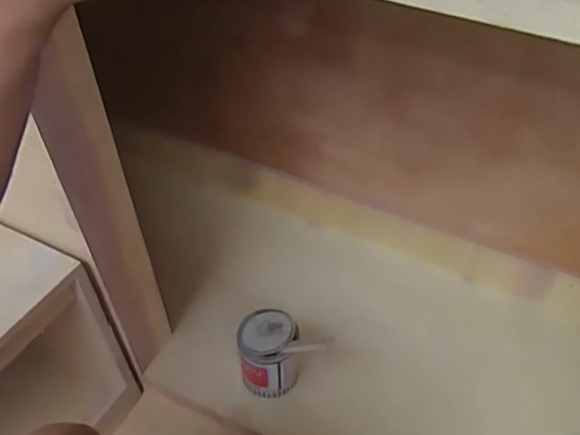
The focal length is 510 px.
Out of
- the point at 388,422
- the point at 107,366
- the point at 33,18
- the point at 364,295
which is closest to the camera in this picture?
the point at 33,18

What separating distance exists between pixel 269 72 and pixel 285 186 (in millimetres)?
291

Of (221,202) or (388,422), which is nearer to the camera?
(388,422)

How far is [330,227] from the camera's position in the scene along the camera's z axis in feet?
4.150

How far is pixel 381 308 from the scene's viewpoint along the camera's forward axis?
1.170 metres

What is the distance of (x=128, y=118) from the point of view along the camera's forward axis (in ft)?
4.593

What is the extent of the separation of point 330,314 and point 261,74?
1.866ft

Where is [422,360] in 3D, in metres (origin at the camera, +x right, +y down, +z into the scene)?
(0.289, 0.311, 1.094)

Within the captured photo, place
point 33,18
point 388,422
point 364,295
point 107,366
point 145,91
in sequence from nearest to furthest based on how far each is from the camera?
point 33,18 < point 107,366 < point 388,422 < point 364,295 < point 145,91

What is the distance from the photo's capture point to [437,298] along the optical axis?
3.767 ft

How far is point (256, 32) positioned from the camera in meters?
1.069

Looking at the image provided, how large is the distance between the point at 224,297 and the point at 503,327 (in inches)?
25.81

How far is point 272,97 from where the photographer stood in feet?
3.909

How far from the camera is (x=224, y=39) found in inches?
44.66

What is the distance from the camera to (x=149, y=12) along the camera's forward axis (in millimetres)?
1137

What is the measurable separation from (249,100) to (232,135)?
123 mm

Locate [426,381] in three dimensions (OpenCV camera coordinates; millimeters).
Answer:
(291, 349, 1070)

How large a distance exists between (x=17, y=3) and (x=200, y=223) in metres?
1.058

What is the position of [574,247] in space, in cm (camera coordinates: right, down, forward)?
(58.5, 6.2, 101.0)

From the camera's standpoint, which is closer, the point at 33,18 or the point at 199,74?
the point at 33,18

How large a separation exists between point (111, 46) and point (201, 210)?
1.476 ft

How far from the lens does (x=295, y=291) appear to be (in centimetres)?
123.3
